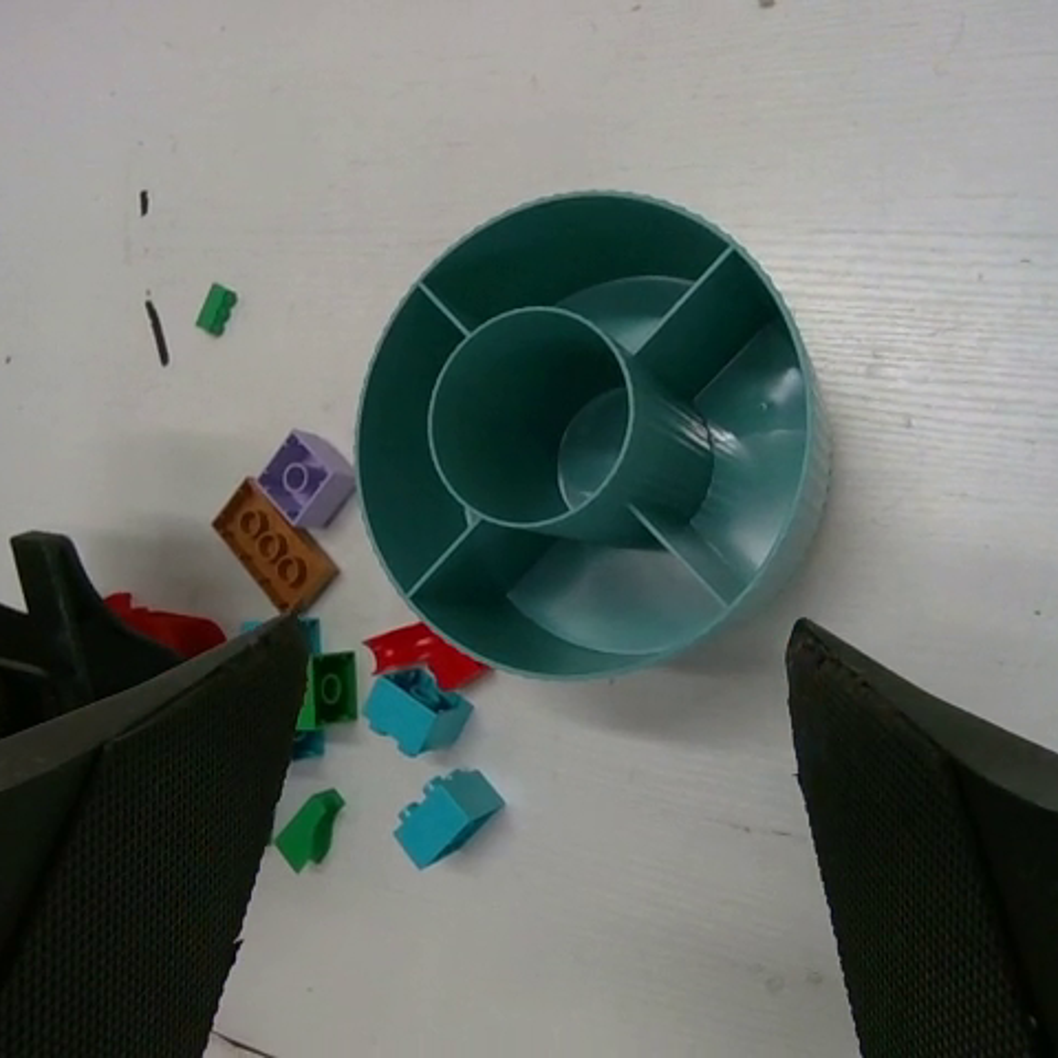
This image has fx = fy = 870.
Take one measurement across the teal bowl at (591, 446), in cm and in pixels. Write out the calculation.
Actual size ≈ 16.1 cm
Opposite edges: (374, 541), (796, 330)
Size in the image = sqrt((796 - 374)^2 + (541 - 330)^2) = 472 px
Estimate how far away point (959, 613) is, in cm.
30.5
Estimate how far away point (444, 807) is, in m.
0.34
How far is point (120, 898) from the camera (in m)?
0.09
